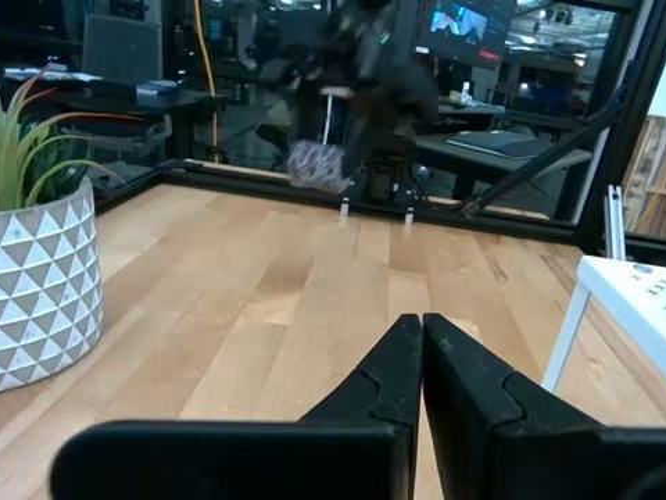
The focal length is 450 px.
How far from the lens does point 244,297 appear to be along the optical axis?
469 millimetres

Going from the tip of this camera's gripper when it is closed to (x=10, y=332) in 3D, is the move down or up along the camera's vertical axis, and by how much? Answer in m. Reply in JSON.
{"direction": "down", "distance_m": 0.033}

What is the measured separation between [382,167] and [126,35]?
2969mm

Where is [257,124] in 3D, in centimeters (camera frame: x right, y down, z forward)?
(-54.4, -91.9, 336.6)

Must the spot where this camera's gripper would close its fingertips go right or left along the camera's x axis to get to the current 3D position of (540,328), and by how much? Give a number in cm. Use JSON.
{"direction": "right", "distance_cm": 20.9}

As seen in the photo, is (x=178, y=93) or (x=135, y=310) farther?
(x=178, y=93)

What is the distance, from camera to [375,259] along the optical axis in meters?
0.597

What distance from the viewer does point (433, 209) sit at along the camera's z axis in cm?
76.8

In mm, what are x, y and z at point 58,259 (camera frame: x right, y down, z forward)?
(-180, 6, 313)

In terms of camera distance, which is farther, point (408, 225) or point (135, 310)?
point (408, 225)

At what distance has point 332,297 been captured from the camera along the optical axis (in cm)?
48.8

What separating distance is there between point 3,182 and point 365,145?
0.894ft

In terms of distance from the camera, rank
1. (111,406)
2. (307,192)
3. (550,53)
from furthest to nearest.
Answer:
(550,53)
(307,192)
(111,406)

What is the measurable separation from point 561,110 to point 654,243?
2944 millimetres

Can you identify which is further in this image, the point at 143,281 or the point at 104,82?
the point at 104,82

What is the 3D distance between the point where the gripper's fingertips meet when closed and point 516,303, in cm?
46.2

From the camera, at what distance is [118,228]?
59.3 cm

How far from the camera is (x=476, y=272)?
1.940ft

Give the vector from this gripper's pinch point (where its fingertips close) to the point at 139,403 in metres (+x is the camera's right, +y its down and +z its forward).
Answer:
(-0.154, 0.086, 0.216)

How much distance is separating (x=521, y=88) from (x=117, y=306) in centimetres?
349.3

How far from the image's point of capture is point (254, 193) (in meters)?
0.784

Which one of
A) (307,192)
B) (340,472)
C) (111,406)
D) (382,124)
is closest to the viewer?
(340,472)

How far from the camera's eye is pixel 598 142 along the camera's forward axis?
27.84 inches

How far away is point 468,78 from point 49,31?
3192 mm

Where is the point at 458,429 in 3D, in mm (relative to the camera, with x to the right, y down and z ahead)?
(20, 29, 71)

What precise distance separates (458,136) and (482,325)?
861mm

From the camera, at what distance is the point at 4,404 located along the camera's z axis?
312mm
